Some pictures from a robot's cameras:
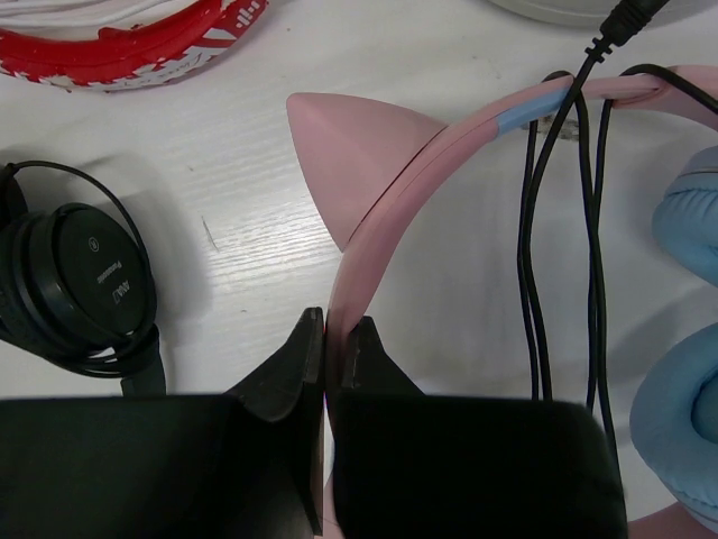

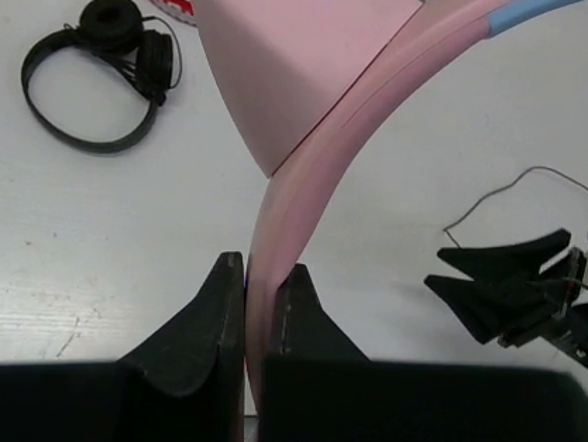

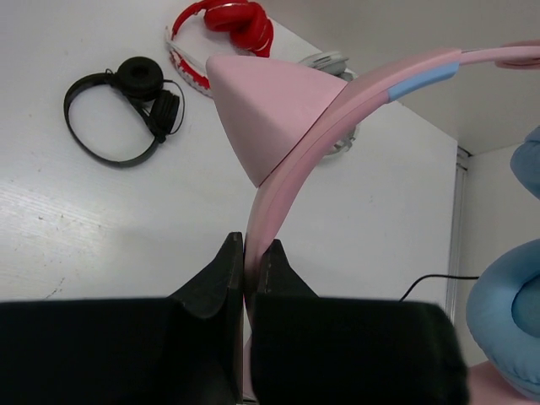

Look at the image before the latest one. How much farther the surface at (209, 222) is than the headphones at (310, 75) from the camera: 511 millimeters.
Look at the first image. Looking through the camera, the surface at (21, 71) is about 193 millimeters away.
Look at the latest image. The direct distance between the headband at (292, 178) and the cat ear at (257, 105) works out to 27 millimeters.
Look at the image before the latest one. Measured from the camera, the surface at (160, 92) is 603 millimeters away.
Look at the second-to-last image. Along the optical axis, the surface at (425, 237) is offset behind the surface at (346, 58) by 606 millimeters.
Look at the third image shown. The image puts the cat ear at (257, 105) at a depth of 113 millimeters.
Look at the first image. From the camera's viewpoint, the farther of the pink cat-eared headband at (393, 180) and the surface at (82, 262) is the surface at (82, 262).
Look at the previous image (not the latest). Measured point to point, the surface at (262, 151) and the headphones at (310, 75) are 23 millimeters apart.
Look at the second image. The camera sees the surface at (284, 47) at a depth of 112 millimeters.
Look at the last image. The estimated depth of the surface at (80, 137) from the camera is 498 millimeters.
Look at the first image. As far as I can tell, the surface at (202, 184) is 221 millimeters from the camera.
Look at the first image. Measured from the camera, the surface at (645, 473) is 228 millimeters away.
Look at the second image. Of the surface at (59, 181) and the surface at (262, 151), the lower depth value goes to the surface at (262, 151).
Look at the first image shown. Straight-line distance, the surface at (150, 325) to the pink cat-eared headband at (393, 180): 152 millimeters.
